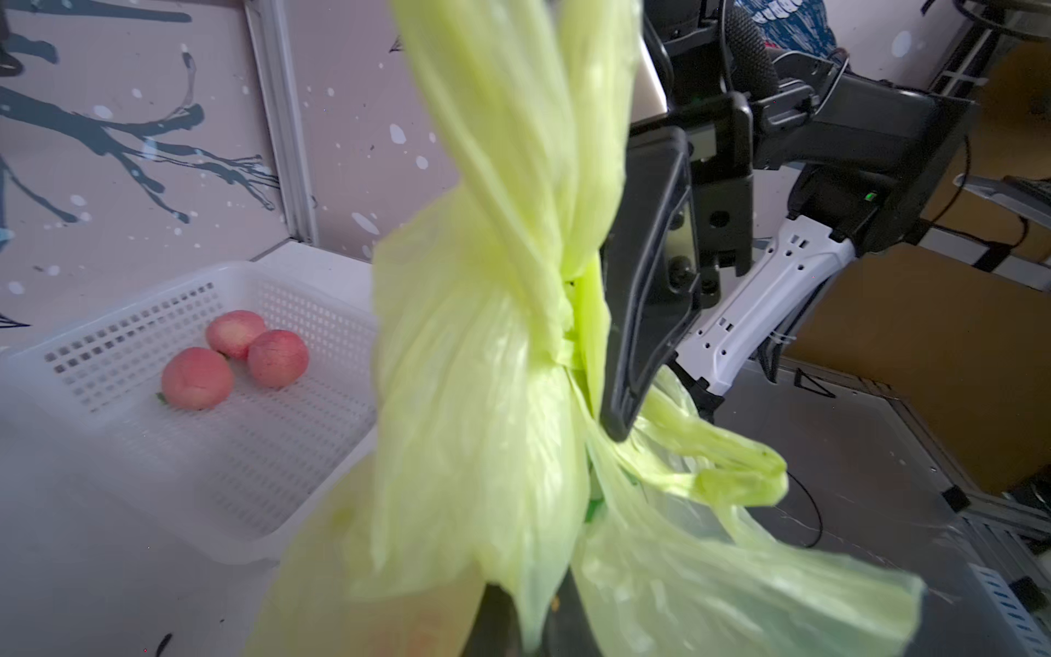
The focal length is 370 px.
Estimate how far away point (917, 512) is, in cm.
53.2
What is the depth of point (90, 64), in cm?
46.1
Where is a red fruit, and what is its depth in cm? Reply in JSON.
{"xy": [279, 357], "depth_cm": 46.0}
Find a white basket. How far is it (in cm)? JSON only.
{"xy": [231, 471], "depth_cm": 40.0}
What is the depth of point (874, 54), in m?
0.504
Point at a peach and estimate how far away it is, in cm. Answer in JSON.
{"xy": [198, 375], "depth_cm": 41.8}
